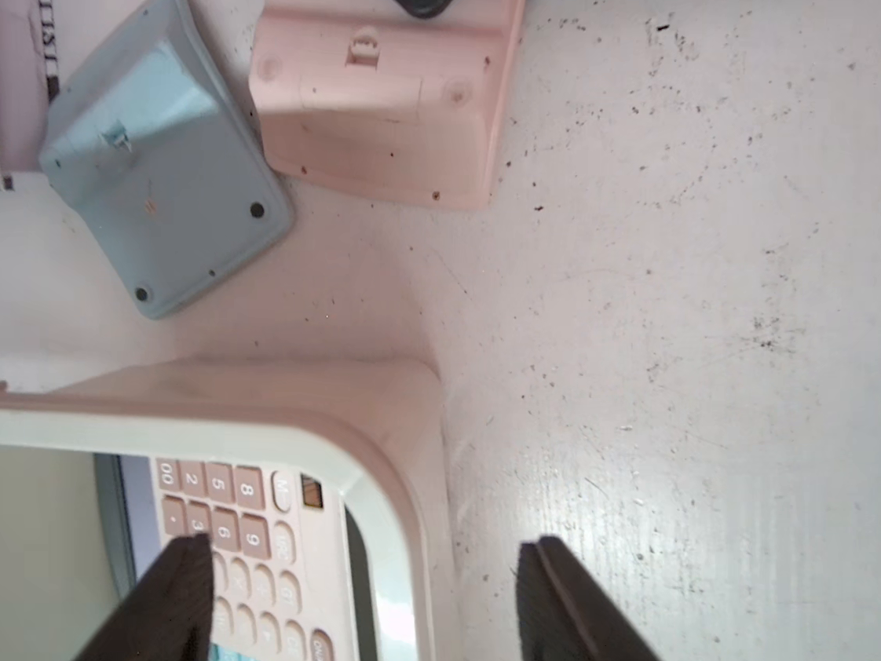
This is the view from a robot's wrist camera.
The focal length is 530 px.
On which side of the pink calculator at column 252, row 531, left or right as the camera sees it, should a brace go so it doesn't tip when the gripper pushes it sideways?
Left
If the photo is trimmed a little at a time from the top, which of the pink calculator at column 252, row 531 or the blue calculator at column 166, row 158 gets cut off first?
The blue calculator
Scanning sideways across the image, starting from which edge, left or right, would the blue calculator at column 166, row 158 turn up sooner?
Left
